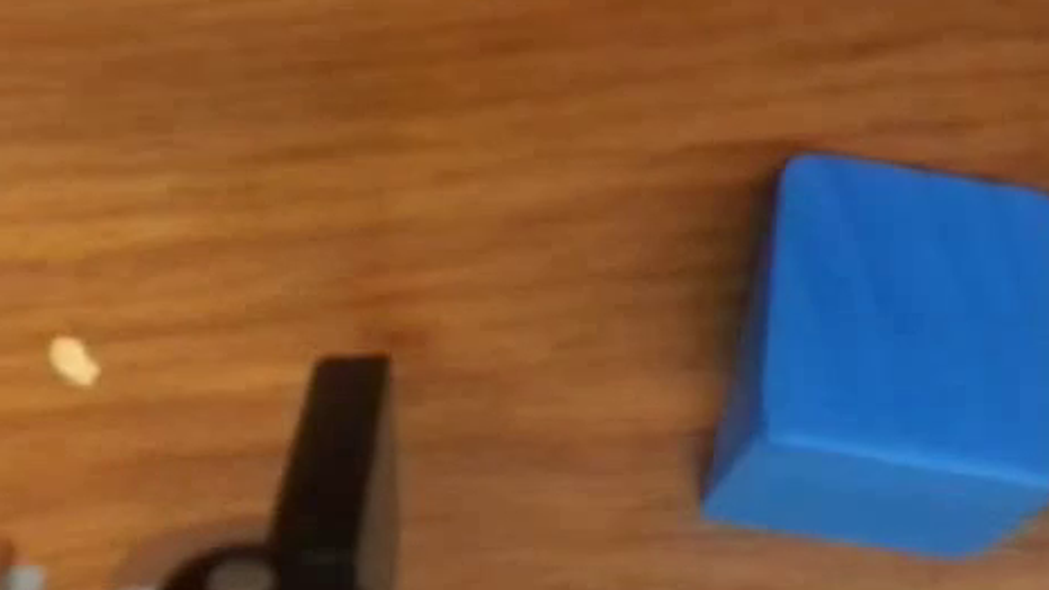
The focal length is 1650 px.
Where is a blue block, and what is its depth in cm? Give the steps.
Pixel: (919, 343)
Endpoints: (877, 545), (938, 171)
Span in the image = √((938 − 877)² + (545 − 171)²) = 379 px
Actual span ≈ 3.9 cm
Depth = focal length × actual span ÷ span in the image = 1650 × 3.9 ÷ 379 = 17.0 cm
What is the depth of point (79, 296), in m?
0.171
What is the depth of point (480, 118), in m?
0.165
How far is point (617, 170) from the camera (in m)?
0.166
